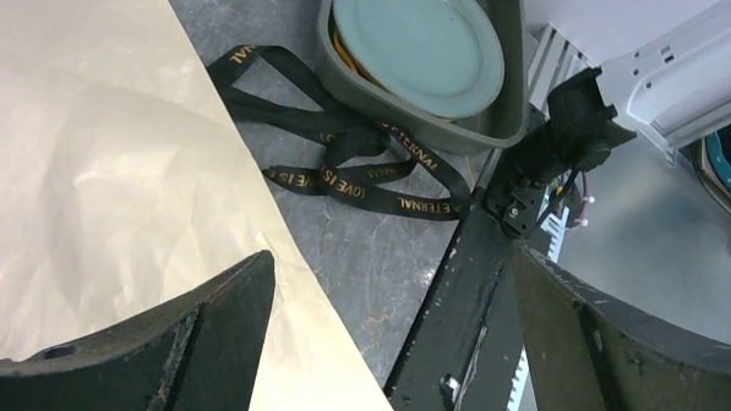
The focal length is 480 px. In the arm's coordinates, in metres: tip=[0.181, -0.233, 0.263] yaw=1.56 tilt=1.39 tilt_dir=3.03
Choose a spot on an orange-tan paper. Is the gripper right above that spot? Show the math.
Orange-tan paper: at (135, 193)
Where the gripper would land: (235, 369)
Offset right in the picture ≈ -0.093 m
Offset up in the picture ≈ 0.118 m
Picture right, in the arm's axes = (cos(yaw), sin(yaw)) = (cos(1.56), sin(1.56)) = (0.011, 1.000)
Picture up, in the arm's axes = (-sin(yaw), cos(yaw)) = (-1.000, 0.011)
Move = offset right × picture right + offset up × picture up = -0.093 × (0.011, 1.000) + 0.118 × (-1.000, 0.011) = (-0.119, -0.092) m
New position = tip + move = (0.181, -0.233) + (-0.119, -0.092) = (0.062, -0.325) m
Length of the move = √((-0.119)² + (-0.092)²) = 0.150 m
Lined up (within 0.02 m)? 0.150 ≥ 0.02, so no
